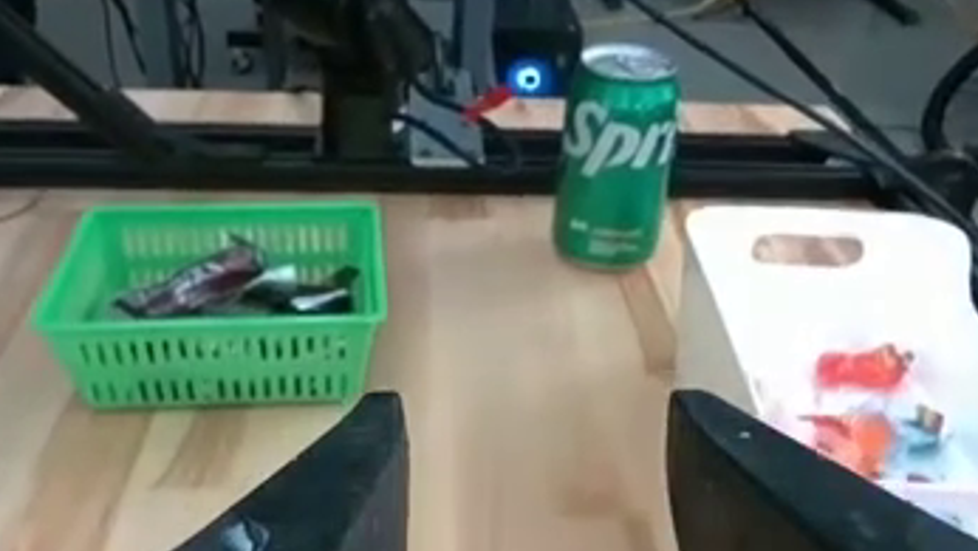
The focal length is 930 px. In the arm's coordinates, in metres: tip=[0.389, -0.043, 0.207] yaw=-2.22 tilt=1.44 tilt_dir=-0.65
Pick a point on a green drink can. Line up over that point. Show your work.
Green drink can: pixel (617, 151)
Where the gripper would land: below the picture
Error right in the picture ~ 0.074 m
Error up in the picture ~ 0.392 m
Picture right, in the arm's axes = (cos(yaw), sin(yaw)) = (cos(-2.22), sin(-2.22)) = (-0.605, -0.797)
Picture up, in the arm's axes = (-sin(yaw), cos(yaw)) = (0.797, -0.605)
Move = error right * picture right + error up * picture up = 0.074 * (-0.605, -0.797) + 0.392 * (0.797, -0.605) = (0.268, -0.296) m
Target = tip + move = (0.389, -0.043) + (0.268, -0.296) = (0.657, -0.339) m
Length of the move = sqrt(0.268**2 + (-0.296)**2) = 0.399 m
Lined up before the move (within 0.02 m)? 0.399 >= 0.02, so no
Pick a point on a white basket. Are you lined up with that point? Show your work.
White basket: pixel (903, 394)
Where the gripper would land: below the picture
Error right in the picture ~ 0.208 m
Error up in the picture ~ 0.280 m
Picture right, in the arm's axes = (cos(yaw), sin(yaw)) = (cos(-2.22), sin(-2.22)) = (-0.605, -0.797)
Picture up, in the arm's axes = (-sin(yaw), cos(yaw)) = (0.797, -0.605)
Move = error right * picture right + error up * picture up = 0.208 * (-0.605, -0.797) + 0.280 * (0.797, -0.605) = (0.097, -0.335) m
Target = tip + move = (0.389, -0.043) + (0.097, -0.335) = (0.486, -0.378) m
Length of the move = sqrt(0.097**2 + (-0.335)**2) = 0.349 m
Lined up (within 0.02 m)? 0.349 >= 0.02, so no
